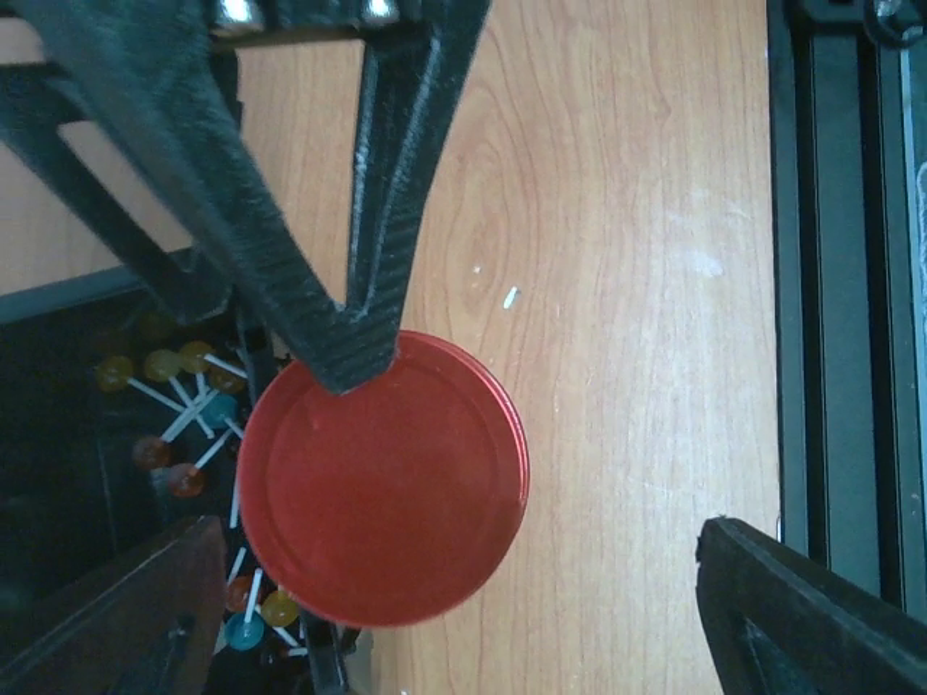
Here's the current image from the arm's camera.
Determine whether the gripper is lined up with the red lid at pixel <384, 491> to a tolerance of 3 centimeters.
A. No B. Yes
B. Yes
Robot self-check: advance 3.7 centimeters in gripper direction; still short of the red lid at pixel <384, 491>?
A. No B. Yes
A. No
